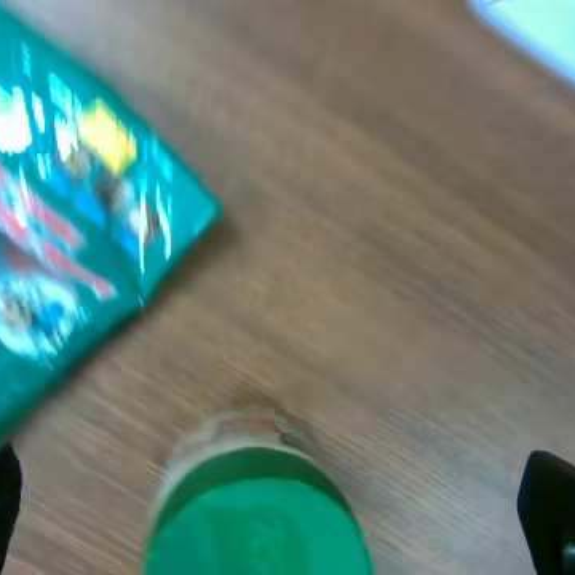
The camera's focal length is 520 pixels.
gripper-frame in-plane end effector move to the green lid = Left by 0.2 cm / down by 4.9 cm.
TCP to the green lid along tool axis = 3.1 cm.
